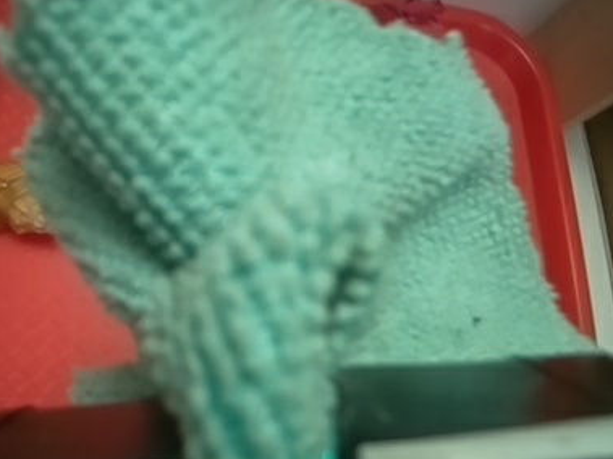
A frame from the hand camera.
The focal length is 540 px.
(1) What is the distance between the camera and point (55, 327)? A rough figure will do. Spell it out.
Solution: Twenty-four centimetres
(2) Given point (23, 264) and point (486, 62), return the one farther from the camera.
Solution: Point (486, 62)
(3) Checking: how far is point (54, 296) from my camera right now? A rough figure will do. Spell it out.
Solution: Twenty-five centimetres
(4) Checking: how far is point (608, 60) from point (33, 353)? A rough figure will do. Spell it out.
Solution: Thirty-five centimetres
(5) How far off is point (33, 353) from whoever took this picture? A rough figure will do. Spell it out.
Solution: Twenty-four centimetres
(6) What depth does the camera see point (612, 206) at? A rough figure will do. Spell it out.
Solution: Thirty-five centimetres
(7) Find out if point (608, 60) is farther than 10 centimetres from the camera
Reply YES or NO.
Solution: YES
